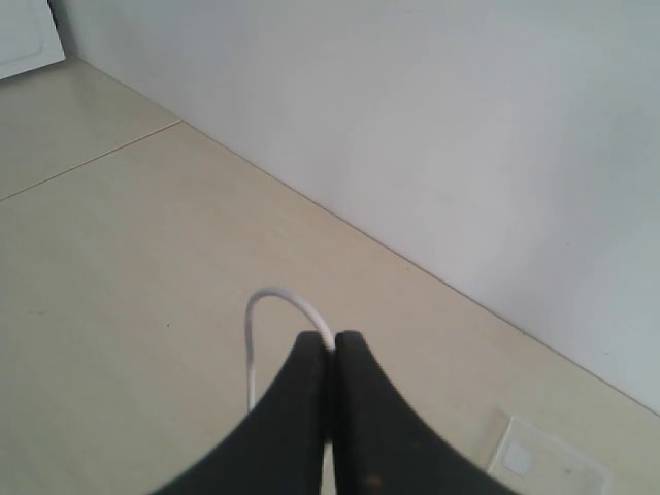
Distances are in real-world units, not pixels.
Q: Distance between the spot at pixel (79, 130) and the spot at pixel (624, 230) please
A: Looks like 0.977 m.
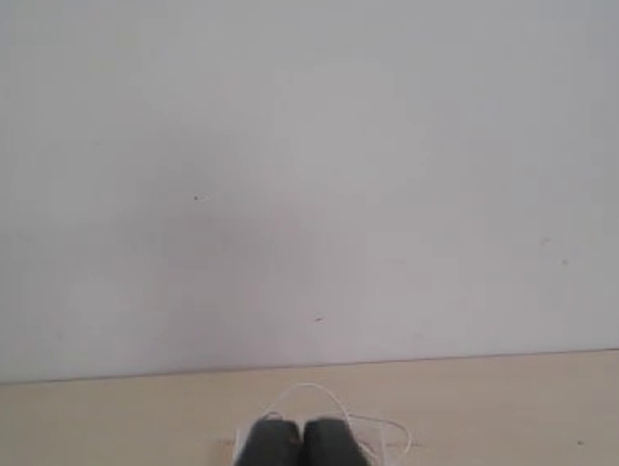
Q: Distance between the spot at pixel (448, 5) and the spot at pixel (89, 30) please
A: Looks like 0.288 m.
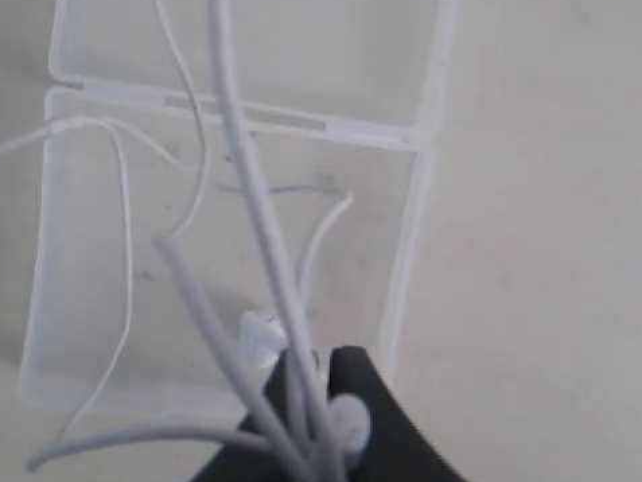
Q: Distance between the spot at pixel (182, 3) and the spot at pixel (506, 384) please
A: Looks like 0.157 m.
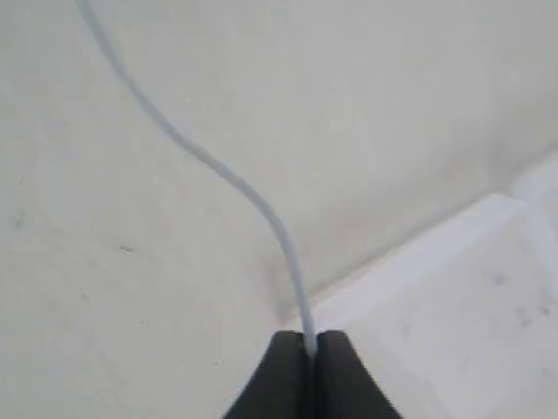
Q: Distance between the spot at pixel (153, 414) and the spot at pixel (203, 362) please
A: Looks like 0.027 m.
